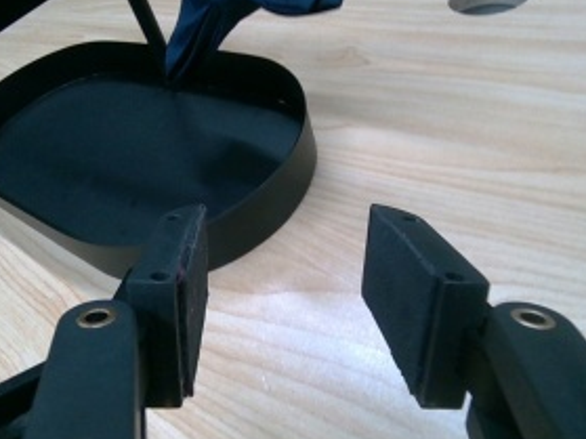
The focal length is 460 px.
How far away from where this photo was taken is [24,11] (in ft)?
2.137

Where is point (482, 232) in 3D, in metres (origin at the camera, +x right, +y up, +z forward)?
(0.079, -0.005, 0.200)

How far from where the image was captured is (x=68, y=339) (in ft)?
0.206

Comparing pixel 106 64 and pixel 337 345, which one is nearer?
pixel 337 345

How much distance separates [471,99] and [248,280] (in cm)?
15.7

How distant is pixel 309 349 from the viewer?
17.9 centimetres

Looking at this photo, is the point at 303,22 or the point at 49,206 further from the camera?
the point at 303,22

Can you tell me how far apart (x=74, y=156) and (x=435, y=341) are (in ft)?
0.973

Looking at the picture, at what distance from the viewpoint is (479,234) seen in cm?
19.9

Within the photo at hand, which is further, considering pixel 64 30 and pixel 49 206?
pixel 64 30

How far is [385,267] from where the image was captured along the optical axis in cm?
9.9

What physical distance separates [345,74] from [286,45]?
0.069 m

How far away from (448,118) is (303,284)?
124 mm

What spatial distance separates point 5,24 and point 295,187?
0.654 m

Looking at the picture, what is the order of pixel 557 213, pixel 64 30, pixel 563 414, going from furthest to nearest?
pixel 64 30
pixel 557 213
pixel 563 414

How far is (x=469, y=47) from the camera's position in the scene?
0.955 ft

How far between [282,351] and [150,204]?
12.4cm

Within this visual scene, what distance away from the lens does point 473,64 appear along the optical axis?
0.280 m

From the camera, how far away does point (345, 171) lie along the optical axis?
24.2 centimetres

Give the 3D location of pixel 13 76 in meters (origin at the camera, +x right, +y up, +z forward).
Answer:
(-0.234, 0.120, 0.361)

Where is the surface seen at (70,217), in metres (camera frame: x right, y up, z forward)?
(-0.135, 0.001, 0.265)

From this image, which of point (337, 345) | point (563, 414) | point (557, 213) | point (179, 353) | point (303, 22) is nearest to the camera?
point (563, 414)

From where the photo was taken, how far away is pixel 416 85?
0.911 feet
